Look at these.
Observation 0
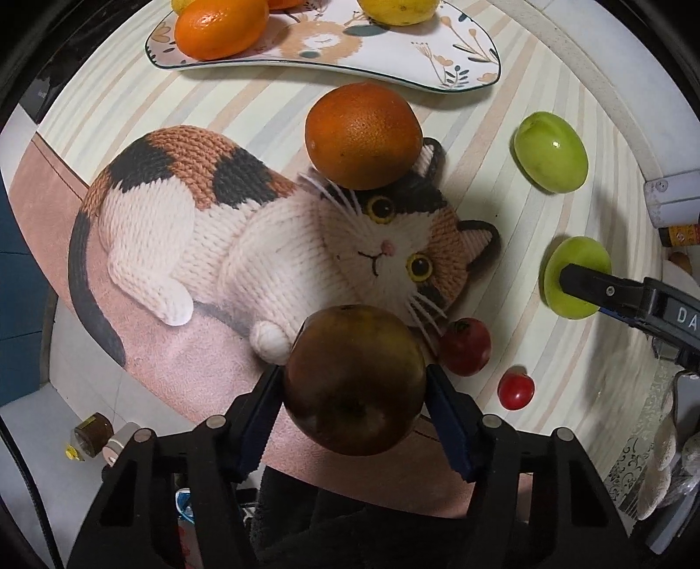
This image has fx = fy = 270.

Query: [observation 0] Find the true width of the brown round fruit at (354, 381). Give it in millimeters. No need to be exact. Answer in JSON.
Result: {"answer_mm": 53}
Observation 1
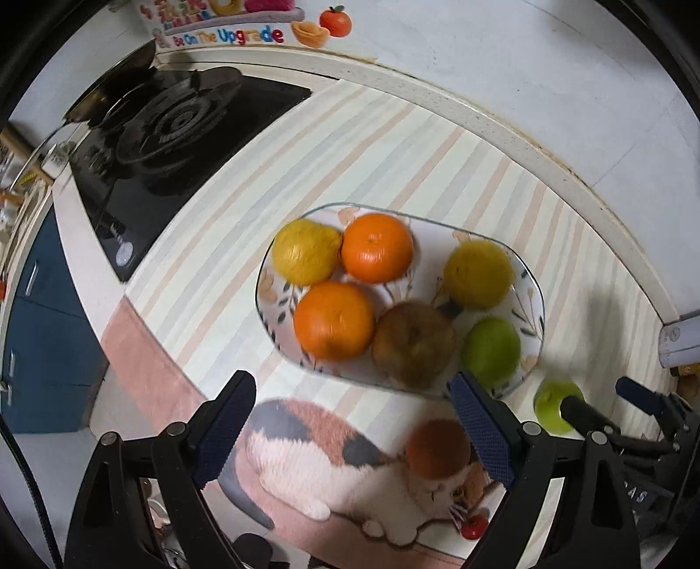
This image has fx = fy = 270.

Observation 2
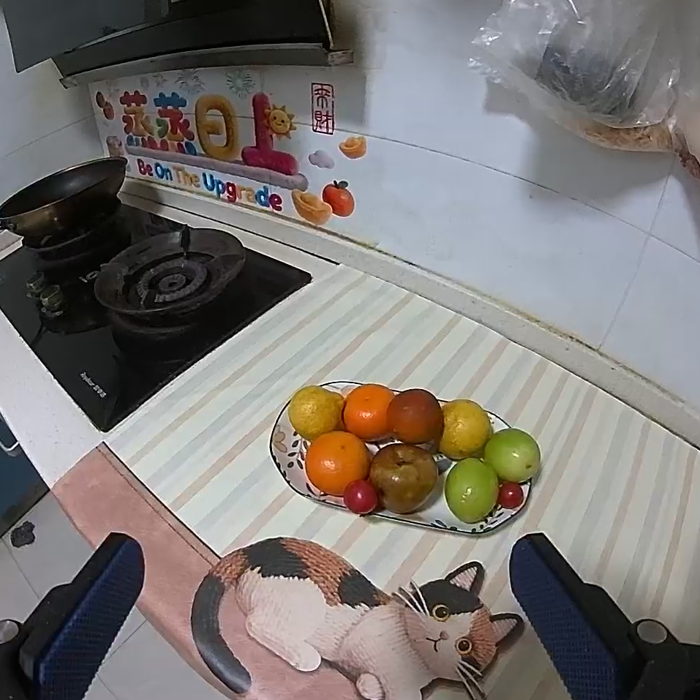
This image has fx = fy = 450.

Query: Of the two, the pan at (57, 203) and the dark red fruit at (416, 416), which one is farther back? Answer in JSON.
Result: {"answer": "pan"}
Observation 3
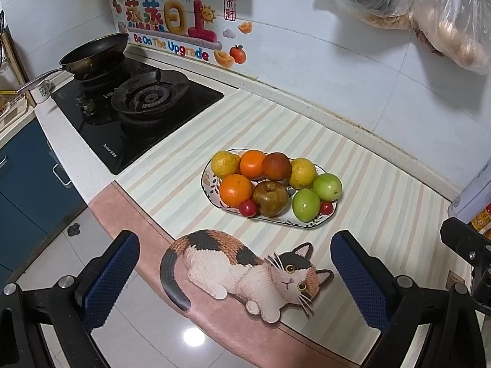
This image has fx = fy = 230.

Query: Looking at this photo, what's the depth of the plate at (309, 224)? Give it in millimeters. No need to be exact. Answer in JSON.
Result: {"answer_mm": 405}
